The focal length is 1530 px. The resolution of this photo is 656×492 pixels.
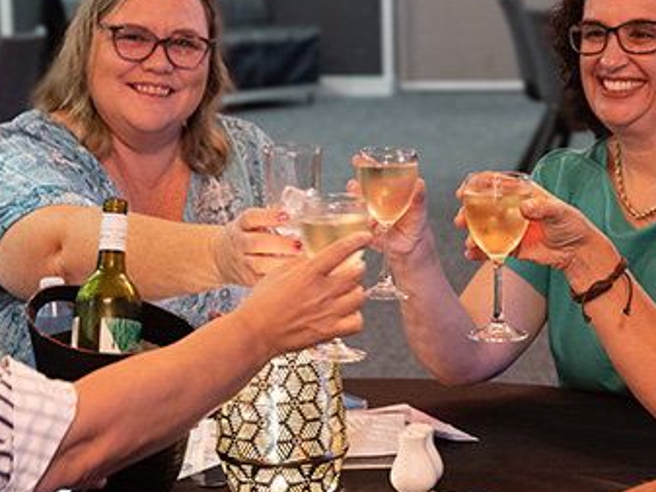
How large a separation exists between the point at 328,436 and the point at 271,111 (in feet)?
34.2

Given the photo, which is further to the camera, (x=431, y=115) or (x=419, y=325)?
(x=431, y=115)

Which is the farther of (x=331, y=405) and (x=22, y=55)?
(x=22, y=55)

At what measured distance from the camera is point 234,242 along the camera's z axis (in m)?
2.02

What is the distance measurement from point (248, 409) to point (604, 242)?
0.57 metres

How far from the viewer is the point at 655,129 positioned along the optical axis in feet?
8.52

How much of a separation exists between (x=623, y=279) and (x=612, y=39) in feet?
2.10

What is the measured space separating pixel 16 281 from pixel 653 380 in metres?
0.95

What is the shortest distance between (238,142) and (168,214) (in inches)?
9.4

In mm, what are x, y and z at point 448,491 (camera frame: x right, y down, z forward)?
(150, 306, 1904)

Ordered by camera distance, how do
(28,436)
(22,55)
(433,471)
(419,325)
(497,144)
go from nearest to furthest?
1. (28,436)
2. (433,471)
3. (419,325)
4. (22,55)
5. (497,144)

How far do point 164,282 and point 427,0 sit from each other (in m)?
10.9

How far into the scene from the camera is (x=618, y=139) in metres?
2.69

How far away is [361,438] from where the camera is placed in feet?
6.81

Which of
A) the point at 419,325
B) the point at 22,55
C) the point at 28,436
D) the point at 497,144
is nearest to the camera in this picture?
the point at 28,436

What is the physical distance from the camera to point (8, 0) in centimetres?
1130

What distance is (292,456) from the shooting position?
6.03 ft

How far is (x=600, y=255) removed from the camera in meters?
2.08

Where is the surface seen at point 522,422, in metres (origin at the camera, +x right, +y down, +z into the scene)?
(0.28, 0.26, 2.21)

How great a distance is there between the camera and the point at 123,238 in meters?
1.73

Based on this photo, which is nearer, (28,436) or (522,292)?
(28,436)

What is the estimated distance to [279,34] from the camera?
12270mm

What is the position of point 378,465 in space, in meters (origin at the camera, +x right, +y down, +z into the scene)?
(0.07, 0.29, 2.00)
